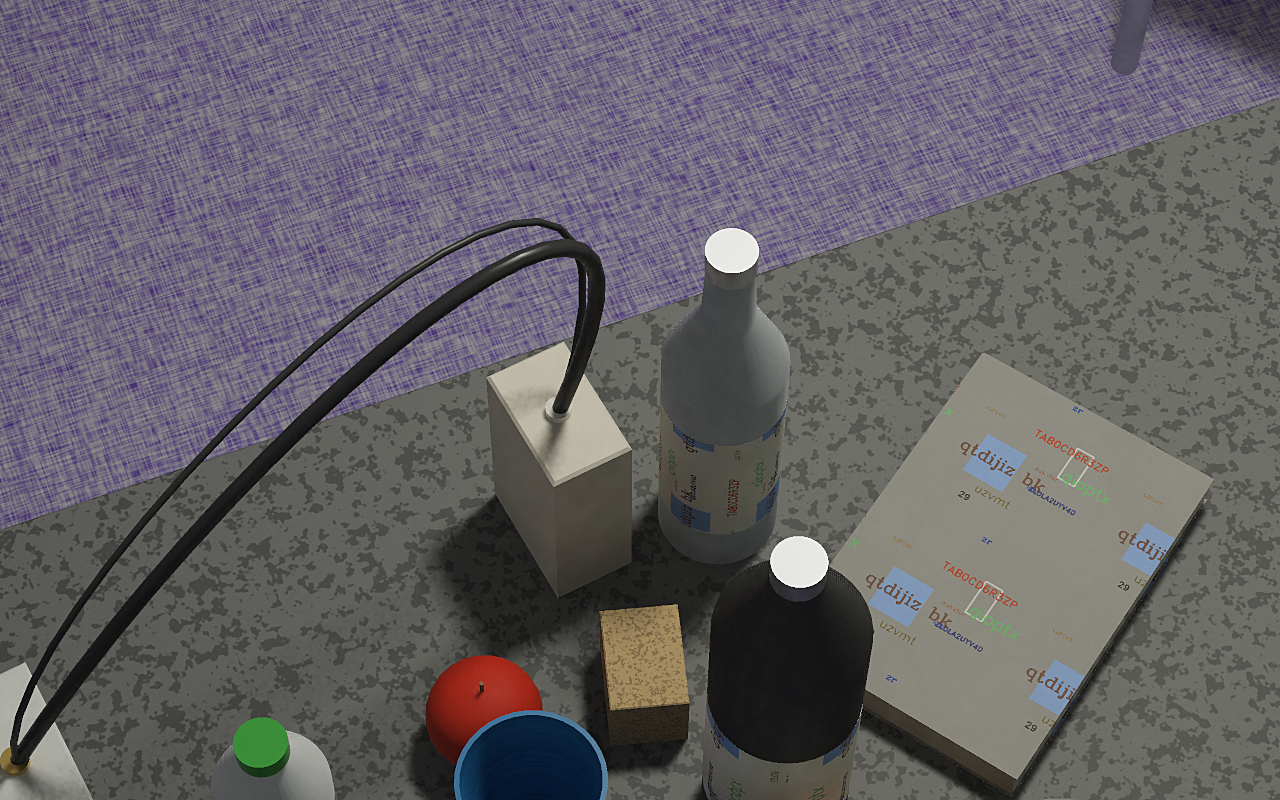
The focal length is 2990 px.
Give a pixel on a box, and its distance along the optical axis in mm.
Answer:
(644, 675), 1797 mm

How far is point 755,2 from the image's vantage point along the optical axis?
123.94 inches

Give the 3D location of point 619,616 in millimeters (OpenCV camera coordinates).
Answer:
(-12, 132, 1817)

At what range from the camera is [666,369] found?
5.730ft

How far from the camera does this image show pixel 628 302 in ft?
9.694

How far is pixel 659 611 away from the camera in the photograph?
1819 mm

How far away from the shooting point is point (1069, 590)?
1855mm

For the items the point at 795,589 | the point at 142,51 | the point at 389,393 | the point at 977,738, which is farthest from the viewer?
the point at 142,51

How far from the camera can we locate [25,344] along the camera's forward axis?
2.926 metres

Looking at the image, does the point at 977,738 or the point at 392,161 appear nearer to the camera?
the point at 977,738

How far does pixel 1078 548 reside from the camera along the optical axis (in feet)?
6.137

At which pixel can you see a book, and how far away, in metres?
(1009,567), 1.863 metres

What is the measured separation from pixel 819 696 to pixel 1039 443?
380mm

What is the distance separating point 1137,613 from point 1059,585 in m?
0.060

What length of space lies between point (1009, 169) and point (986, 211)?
3.344 feet

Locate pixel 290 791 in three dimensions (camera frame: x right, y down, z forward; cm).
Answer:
(-19.2, 21.6, 164.5)

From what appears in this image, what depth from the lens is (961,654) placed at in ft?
6.012

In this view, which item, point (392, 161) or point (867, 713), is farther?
point (392, 161)

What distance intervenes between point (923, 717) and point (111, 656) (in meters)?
0.504
